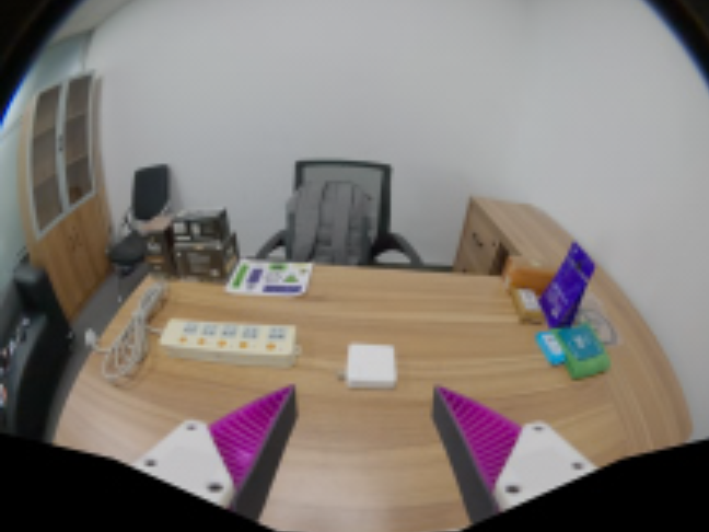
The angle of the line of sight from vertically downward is 57°.
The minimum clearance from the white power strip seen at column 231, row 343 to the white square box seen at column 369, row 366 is 0.082 m.
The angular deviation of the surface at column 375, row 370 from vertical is 88°.
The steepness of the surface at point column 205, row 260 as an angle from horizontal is 87°.
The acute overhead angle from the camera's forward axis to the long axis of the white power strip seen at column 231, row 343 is 85°.
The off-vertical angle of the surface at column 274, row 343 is 88°.
